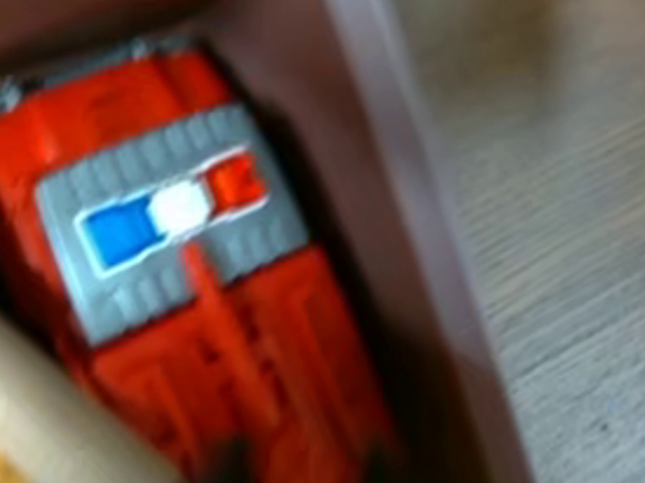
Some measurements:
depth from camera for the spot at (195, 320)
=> 12.2 centimeters
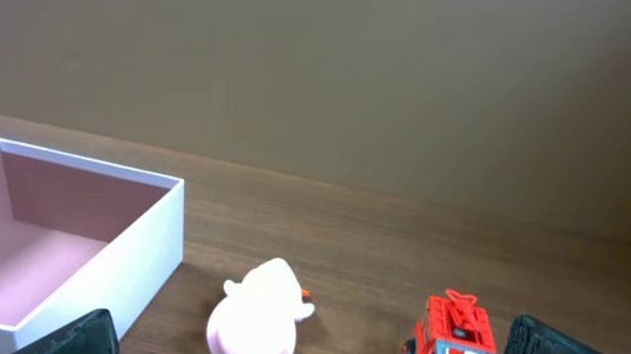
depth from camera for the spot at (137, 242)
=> 30.0 centimeters
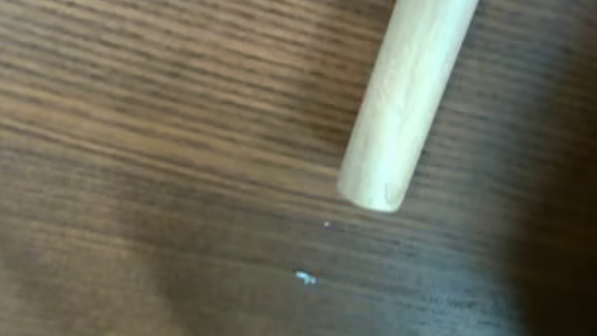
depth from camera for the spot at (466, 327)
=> 18.2 centimeters
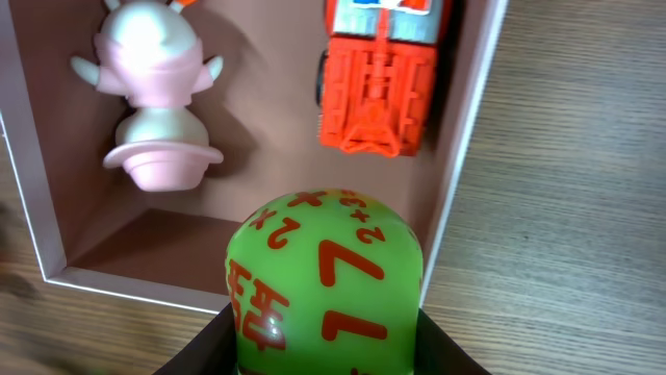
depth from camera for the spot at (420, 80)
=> 13.8 centimeters
